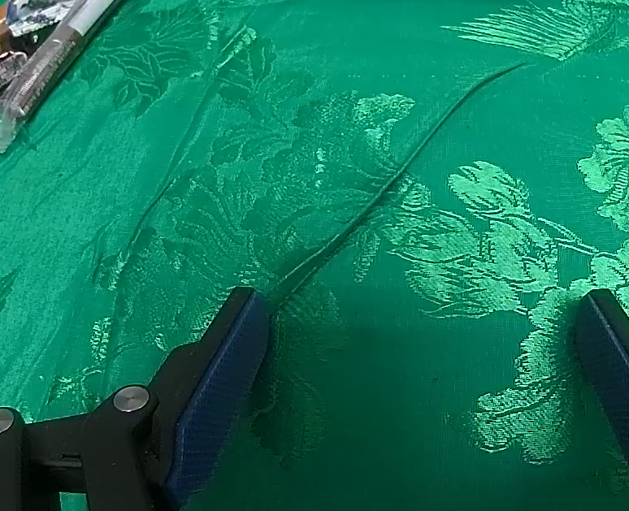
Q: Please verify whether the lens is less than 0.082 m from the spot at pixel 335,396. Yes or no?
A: No.
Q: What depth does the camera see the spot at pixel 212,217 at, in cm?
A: 15 cm.
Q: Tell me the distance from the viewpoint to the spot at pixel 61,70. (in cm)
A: 20 cm.
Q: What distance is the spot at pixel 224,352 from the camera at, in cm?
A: 10 cm.
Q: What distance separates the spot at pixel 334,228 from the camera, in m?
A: 0.14 m.
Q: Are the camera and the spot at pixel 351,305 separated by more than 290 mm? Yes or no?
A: No.
